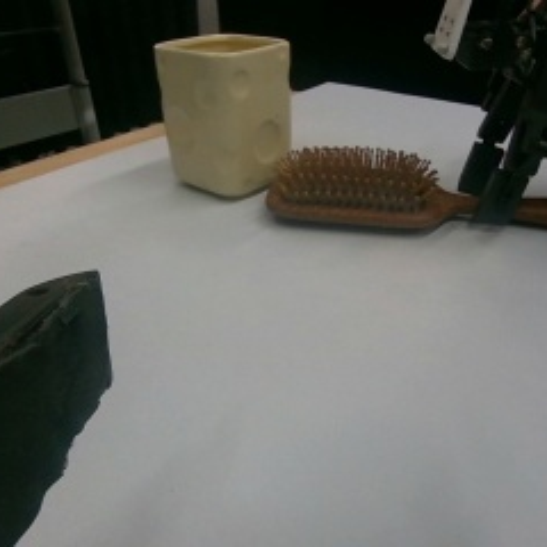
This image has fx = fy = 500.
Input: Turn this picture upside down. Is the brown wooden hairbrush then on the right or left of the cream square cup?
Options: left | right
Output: left
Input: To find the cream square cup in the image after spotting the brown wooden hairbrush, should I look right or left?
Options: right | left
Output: left
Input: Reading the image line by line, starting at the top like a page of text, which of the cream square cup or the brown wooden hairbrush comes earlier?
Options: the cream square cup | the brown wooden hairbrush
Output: the cream square cup
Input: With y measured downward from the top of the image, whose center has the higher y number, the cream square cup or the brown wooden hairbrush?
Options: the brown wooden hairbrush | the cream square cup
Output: the brown wooden hairbrush
